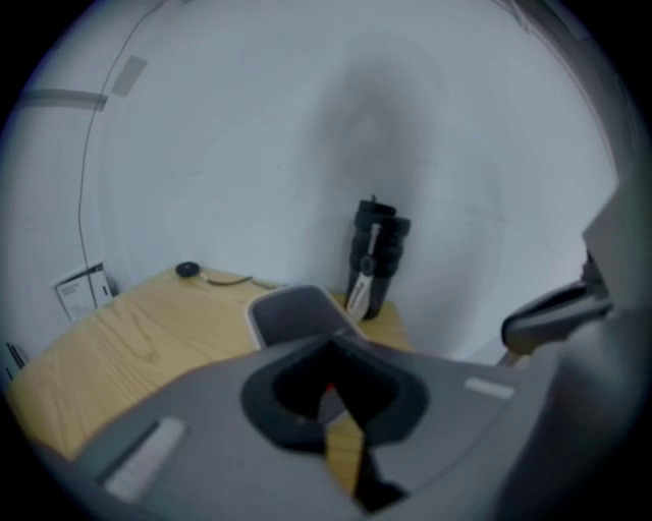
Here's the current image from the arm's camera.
[request] Which is more close to camera, the spot at pixel (x=273, y=168) or the spot at pixel (x=436, y=375)?
Options: the spot at pixel (x=273, y=168) | the spot at pixel (x=436, y=375)
[reply] the spot at pixel (x=436, y=375)
[request] How much distance separates the camera from the spot at pixel (x=430, y=244)?
Options: 29cm | 44cm
[reply] 29cm
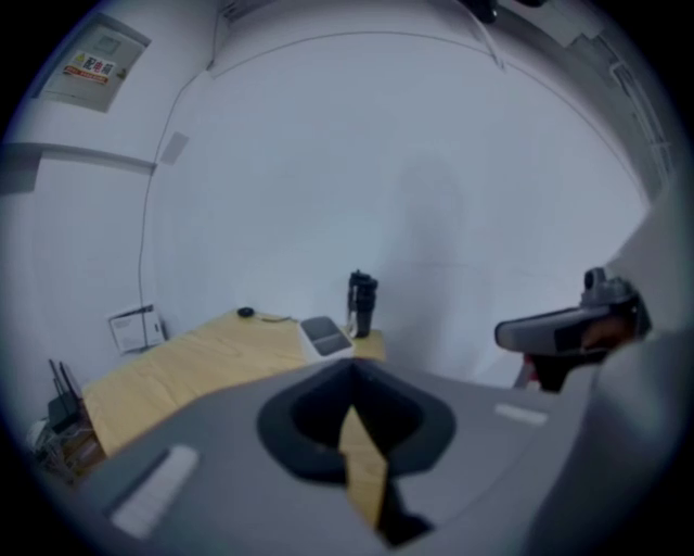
[request] How much distance separates the camera from the spot at pixel (x=228, y=336)?
Options: 42cm | 61cm
[reply] 42cm
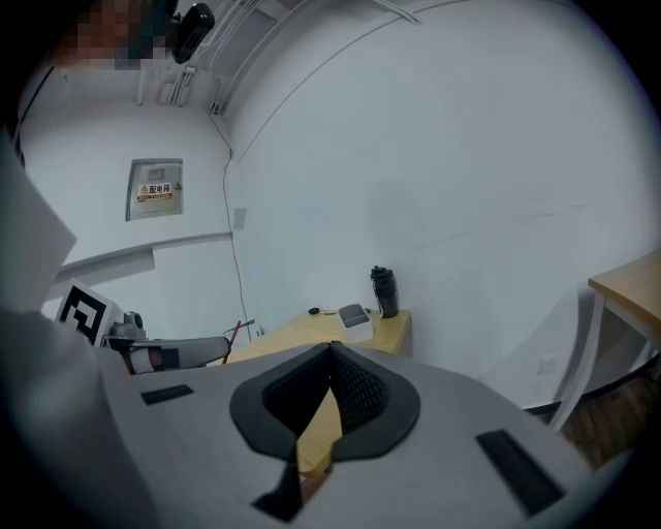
[request] How much distance separates the camera from the spot at pixel (x=214, y=280)?
Options: 108cm | 71cm
[reply] 108cm
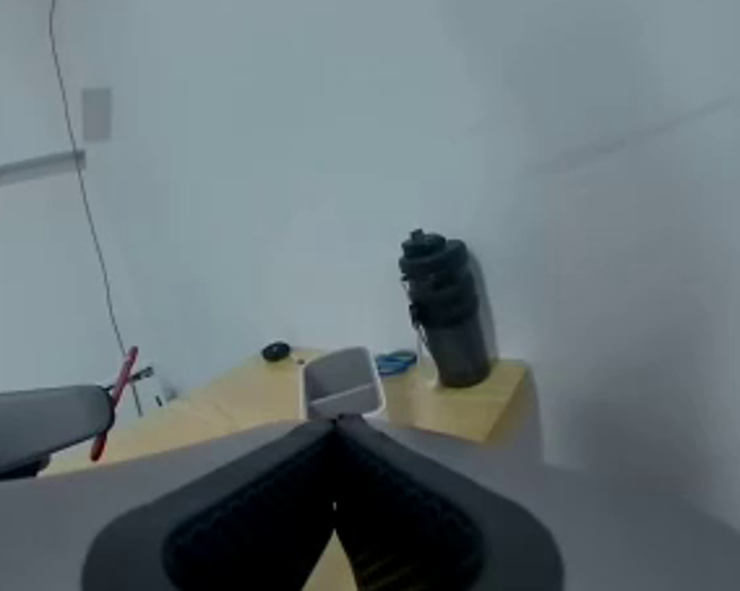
[request] How much distance separates the camera from the spot at pixel (x=608, y=61)?
Options: 33cm | 95cm | 20cm | 56cm
[reply] 33cm
